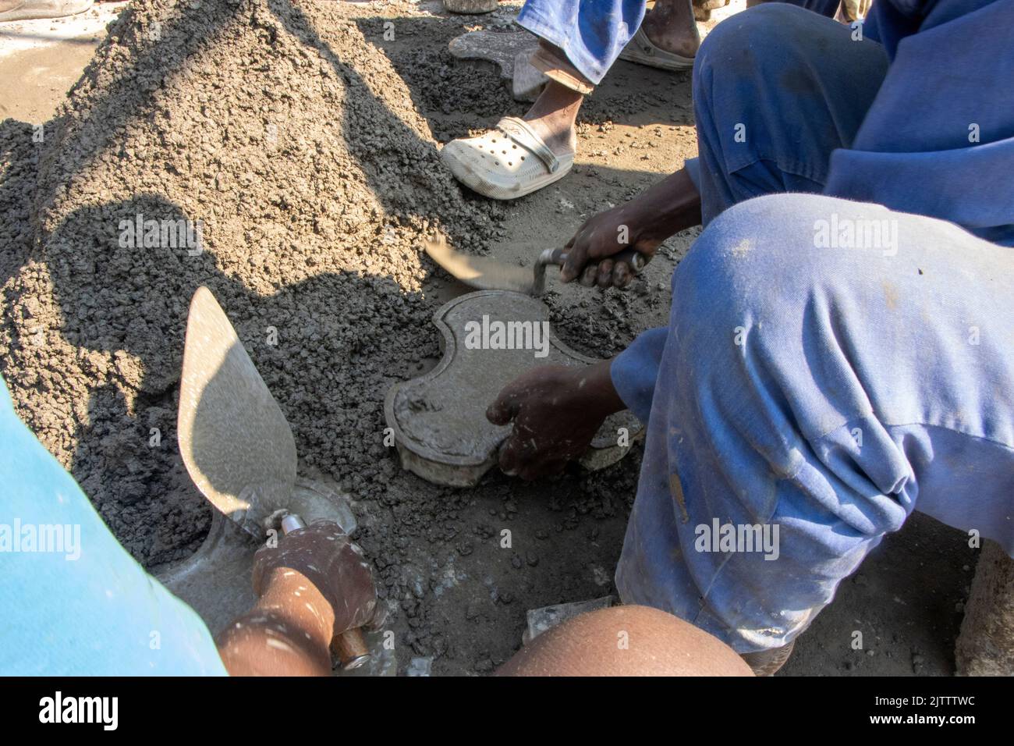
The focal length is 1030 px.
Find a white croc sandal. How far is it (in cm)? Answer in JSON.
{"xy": [505, 161], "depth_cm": 179.3}
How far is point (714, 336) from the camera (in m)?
0.94
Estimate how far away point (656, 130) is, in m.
2.13
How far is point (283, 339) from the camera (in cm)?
147.7
